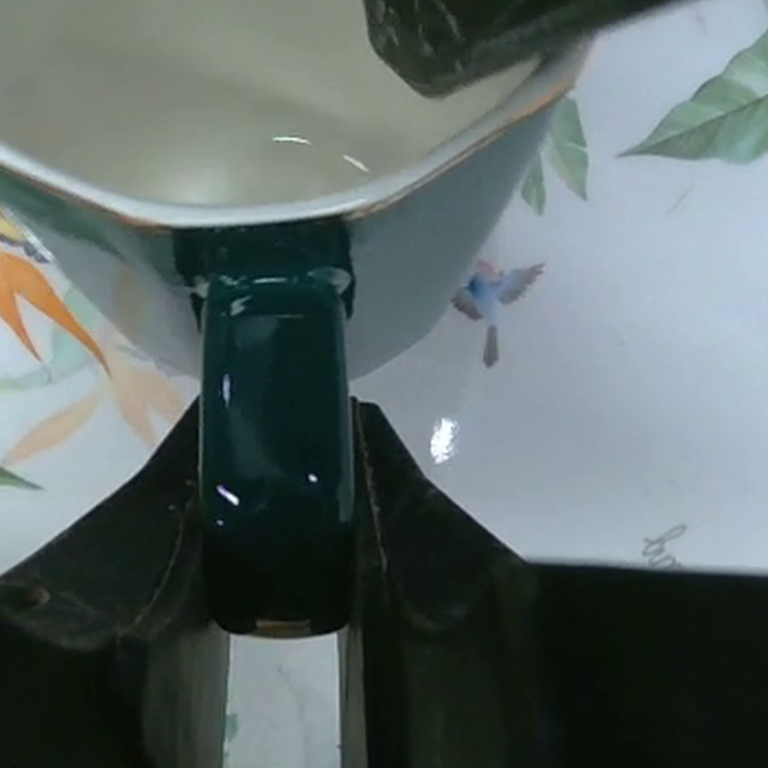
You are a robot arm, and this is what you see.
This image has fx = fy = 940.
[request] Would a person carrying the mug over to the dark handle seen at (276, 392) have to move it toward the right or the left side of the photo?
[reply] right
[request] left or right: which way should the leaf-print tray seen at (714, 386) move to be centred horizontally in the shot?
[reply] left
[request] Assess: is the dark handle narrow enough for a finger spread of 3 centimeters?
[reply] yes
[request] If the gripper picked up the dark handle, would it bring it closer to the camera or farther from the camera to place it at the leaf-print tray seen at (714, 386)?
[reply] farther
